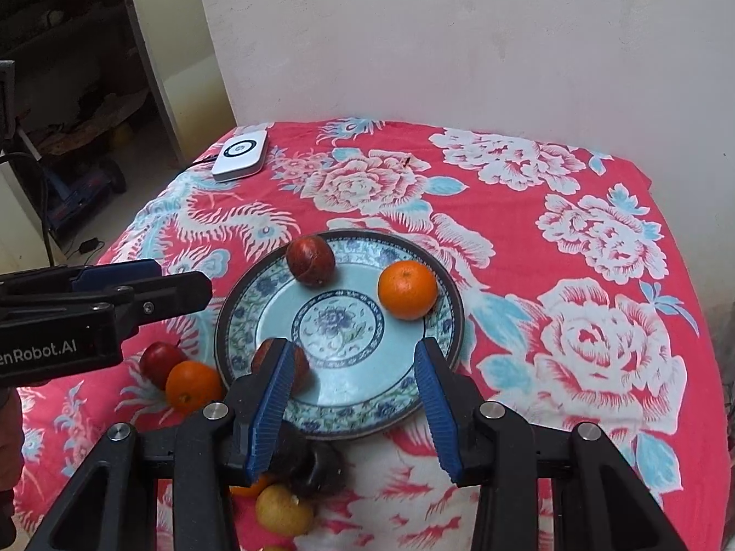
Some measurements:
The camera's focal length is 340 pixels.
Based on the image, is the wrinkled brownish fruit at (x=308, y=254) more than 2 inches across?
[A] Yes [B] No
[B] No

Across the image, toward the dark red fruit at (x=159, y=357), which way does the blue-patterned plate at (x=360, y=350) need to go? Left or right?
[A] right [B] left
[B] left

Horizontally in the photo, is the path from the dark red fruit at (x=159, y=357) to the yellowish fruit at (x=280, y=511) to the right or to the left?
[A] left [B] right
[B] right

Which way does the yellowish fruit at (x=280, y=511) need to move relative to the camera to reach the blue-patterned plate at (x=360, y=350), farther or closer?
[A] closer [B] farther
[B] farther

vertically in the picture, does the yellowish fruit at (x=280, y=511) go down or up to reach the dark red fruit at (x=159, y=357)?
[A] up [B] down
[A] up

in the photo, does the yellowish fruit at (x=280, y=511) have to go down or up to get to the blue-patterned plate at (x=360, y=350)?
[A] up [B] down
[A] up

